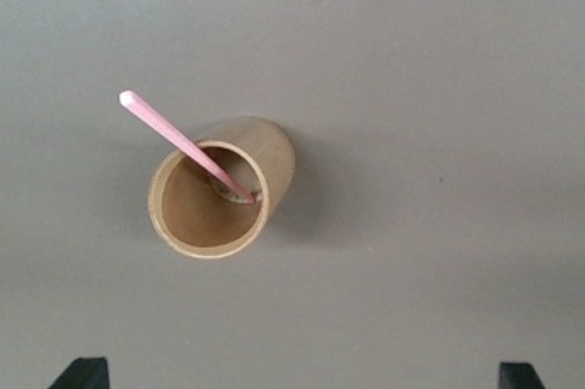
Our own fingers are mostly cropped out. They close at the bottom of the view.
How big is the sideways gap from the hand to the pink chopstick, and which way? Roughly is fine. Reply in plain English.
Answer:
The arm's lateral step to align the jaws with the pink chopstick is 101 mm to the left.
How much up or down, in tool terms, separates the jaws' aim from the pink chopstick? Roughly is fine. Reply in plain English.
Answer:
The vertical component of the pink chopstick's offset from the gripper axis, in the wrist image, is 58 mm up.
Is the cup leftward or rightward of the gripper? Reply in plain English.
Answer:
The cup is positioned to the gripper's left.
